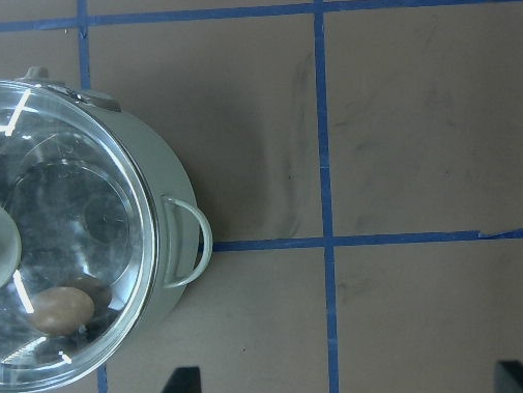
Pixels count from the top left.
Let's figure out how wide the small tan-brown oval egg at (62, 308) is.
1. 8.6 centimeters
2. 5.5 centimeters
2.
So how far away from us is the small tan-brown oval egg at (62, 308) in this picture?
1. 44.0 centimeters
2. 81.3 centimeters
1.
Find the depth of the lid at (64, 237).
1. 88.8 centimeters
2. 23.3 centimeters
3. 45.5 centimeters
3.
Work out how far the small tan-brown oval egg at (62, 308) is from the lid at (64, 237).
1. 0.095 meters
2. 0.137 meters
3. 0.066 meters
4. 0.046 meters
3.
